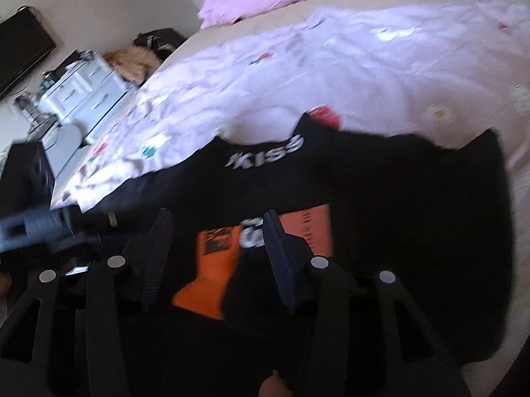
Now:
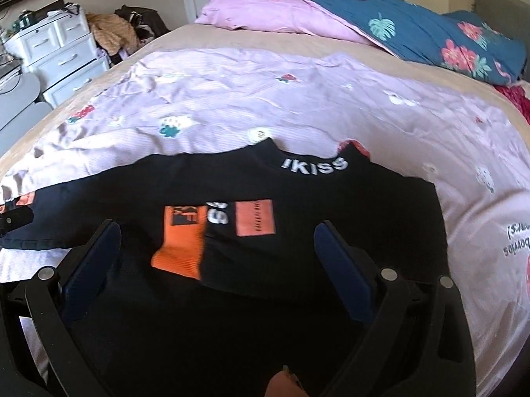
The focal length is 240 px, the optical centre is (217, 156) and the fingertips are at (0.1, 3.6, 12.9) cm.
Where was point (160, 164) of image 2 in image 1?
[131, 187]
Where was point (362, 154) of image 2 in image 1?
[320, 124]
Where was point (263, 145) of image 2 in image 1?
[211, 145]
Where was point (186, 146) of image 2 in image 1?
[158, 164]
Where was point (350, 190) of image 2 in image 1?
[311, 175]
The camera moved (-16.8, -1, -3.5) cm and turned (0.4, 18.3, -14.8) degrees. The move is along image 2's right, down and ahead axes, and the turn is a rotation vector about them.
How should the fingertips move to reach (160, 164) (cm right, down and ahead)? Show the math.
Same point in image 1: (131, 187)
Lens distortion: small
With the camera's turn undone = (131, 187) rotated by (-0.4, -18.3, 14.8) degrees = (23, 156)
Disparity in x = 23 - 160 = -137 px
Pixels from centre = 23 - 217 = -194 px
Depth = (focal length · move right - pixels from centre · move ahead) / disparity = (240 · (-16.8) - (-194) · (-3.5)) / (-137) = (-4032 - 679) / (-137) = -4711 / (-137) = 34.4 cm
Right of the camera = (x - centre x) · depth / focal length = (160 - 217) · 34.4 / 240 = -8.2 cm
Down from the camera = (y - centre y) · depth / focal length = (164 - 156) · 34.4 / 240 = 1.1 cm
Offset = (right, down, depth) - fingertips = (-8.2, 1.1, 34.4) - (0.1, 3.6, 12.9) = (-8.3, -2.5, 21.5) cm
Is that point where the fingertips would close? no
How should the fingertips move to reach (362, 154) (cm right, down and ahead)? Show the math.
Same point in image 1: (320, 124)
Lens distortion: too large to triangulate
Depth by eye ≈ 29.7 cm
Right of the camera ≈ 20.6 cm
Down from the camera ≈ -0.3 cm
Offset = (right, down, depth) - fingertips = (20.6, -0.3, 29.7) - (0.1, 3.6, 12.9) = (20.5, -3.9, 16.8) cm
Is that point where the fingertips would close? no
